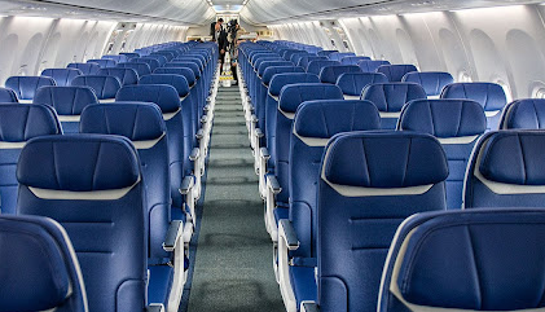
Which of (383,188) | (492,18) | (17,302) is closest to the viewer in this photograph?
(17,302)

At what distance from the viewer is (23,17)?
36.5ft

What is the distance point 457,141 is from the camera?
15.3 feet

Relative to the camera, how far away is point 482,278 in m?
1.70

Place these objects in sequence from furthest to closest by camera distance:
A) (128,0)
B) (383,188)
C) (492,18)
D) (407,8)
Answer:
(128,0) > (407,8) > (492,18) > (383,188)

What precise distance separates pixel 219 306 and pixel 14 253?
324 centimetres

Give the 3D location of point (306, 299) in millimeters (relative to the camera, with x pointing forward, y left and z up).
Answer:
(3503, -177, -766)

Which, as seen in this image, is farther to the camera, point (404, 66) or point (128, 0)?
point (128, 0)

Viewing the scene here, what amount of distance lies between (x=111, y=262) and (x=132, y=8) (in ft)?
41.8

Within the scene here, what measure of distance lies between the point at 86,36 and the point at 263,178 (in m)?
12.6

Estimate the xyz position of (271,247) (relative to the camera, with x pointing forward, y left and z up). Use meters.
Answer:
(5.93, 0.02, -0.83)

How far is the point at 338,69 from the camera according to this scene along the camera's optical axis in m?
8.90

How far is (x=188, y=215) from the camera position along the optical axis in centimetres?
525

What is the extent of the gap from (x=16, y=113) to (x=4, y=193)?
697mm

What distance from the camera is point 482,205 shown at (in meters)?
3.12

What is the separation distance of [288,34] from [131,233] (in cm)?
3967

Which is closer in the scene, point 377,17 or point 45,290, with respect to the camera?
point 45,290

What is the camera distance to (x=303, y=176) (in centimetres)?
415

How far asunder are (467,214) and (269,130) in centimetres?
496

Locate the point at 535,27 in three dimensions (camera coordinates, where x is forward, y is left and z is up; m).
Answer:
(7.47, -2.95, 1.45)

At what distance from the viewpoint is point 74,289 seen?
67.9 inches

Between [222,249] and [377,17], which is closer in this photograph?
[222,249]

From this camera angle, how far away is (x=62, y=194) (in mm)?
2832
